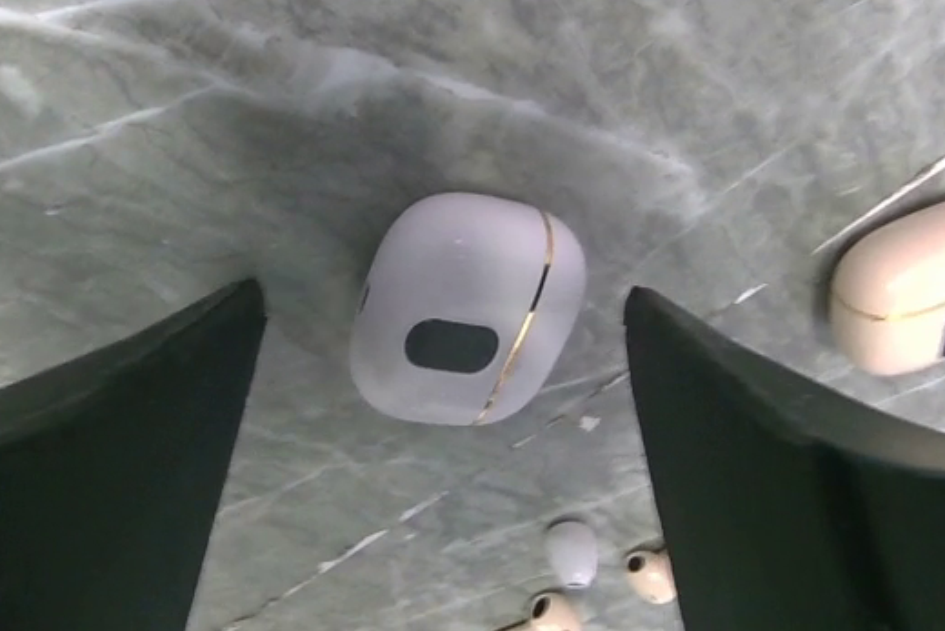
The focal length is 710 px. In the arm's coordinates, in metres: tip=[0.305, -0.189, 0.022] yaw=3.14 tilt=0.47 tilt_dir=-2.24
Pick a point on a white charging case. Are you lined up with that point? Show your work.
White charging case: at (467, 333)
Going straight down, the gripper lands at: (440, 298)
Offset right in the picture ≈ 0.003 m
Offset up in the picture ≈ 0.000 m
Picture right, in the arm's axes = (cos(yaw), sin(yaw)) = (cos(3.14), sin(3.14)) = (-1.000, 0.002)
Picture up, in the arm's axes = (-sin(yaw), cos(yaw)) = (-0.002, -1.000)
Move = offset right × picture right + offset up × picture up = 0.003 × (-1.000, 0.002) + 0.000 × (-0.002, -1.000) = (-0.003, 0.000) m
New position = tip + move = (0.305, -0.189) + (-0.003, 0.000) = (0.302, -0.189) m
Length of the move = √((-0.003)² + 0.000²) = 0.003 m
Lined up (within 0.02 m)? 0.003 < 0.02, so yes
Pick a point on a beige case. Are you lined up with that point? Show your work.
Beige case: at (938, 284)
Going straight down, the gripper lands at: (440, 298)
Offset right in the picture ≈ 0.122 m
Offset up in the picture ≈ -0.010 m
Picture right, in the arm's axes = (cos(yaw), sin(yaw)) = (cos(3.14), sin(3.14)) = (-1.000, 0.002)
Picture up, in the arm's axes = (-sin(yaw), cos(yaw)) = (-0.002, -1.000)
Move = offset right × picture right + offset up × picture up = 0.122 × (-1.000, 0.002) + (-0.010) × (-0.002, -1.000) = (-0.122, 0.010) m
New position = tip + move = (0.305, -0.189) + (-0.122, 0.010) = (0.183, -0.179) m
Length of the move = √((-0.122)² + 0.010²) = 0.122 m
Lined up (within 0.02 m)? 0.122 ≥ 0.02, so no
